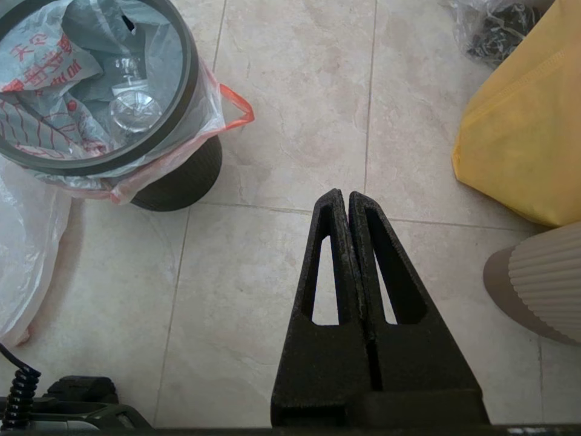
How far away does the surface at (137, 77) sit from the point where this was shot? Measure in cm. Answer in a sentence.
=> It's about 57.3 centimeters away.
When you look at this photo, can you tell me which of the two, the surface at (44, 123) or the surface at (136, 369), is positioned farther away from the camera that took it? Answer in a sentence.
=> The surface at (136, 369), it's more distant.
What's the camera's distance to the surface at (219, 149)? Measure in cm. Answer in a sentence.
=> It's roughly 68.7 centimeters from the lens.
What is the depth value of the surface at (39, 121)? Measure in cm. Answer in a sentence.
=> The surface at (39, 121) sits about 51.0 centimeters away.
